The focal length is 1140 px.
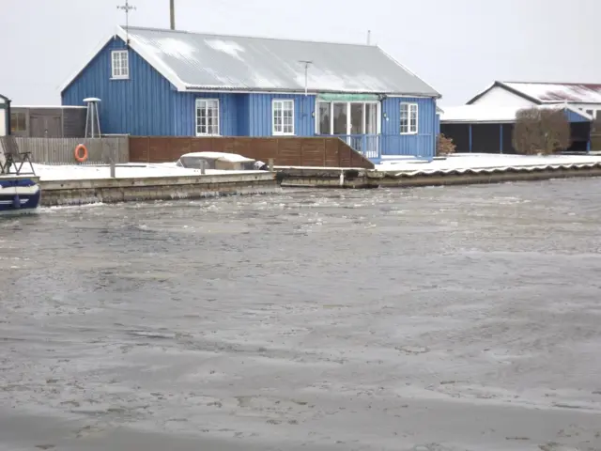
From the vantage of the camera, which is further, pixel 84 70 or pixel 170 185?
pixel 84 70

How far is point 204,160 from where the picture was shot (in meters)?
34.8

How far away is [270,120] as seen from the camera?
43.5 m

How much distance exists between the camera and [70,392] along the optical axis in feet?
30.2

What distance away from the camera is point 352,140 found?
146 feet

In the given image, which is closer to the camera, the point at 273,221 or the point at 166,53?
the point at 273,221

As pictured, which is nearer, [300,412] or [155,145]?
[300,412]

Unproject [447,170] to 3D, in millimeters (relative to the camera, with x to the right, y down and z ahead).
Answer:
(4918, -1838, 38188)

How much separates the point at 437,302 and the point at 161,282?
3.90m

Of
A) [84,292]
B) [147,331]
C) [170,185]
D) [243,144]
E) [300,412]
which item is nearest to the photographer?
[300,412]

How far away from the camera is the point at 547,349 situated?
10.9 meters

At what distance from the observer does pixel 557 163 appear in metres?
47.0

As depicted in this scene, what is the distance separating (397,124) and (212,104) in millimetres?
9153

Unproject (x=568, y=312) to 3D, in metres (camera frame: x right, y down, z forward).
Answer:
(3.00, 0.97, 12.75)

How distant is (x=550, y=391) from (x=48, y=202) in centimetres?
2072

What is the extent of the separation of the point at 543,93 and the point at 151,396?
59718 mm

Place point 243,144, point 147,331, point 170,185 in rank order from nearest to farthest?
point 147,331
point 170,185
point 243,144

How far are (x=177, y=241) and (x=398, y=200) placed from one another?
11.4 meters

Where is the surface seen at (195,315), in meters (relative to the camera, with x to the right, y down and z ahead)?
(-1.17, 1.00, 12.73)

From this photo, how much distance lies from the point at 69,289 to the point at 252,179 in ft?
65.5

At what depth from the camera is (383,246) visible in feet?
64.3

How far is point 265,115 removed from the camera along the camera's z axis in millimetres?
43156

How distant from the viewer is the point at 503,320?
40.3 feet
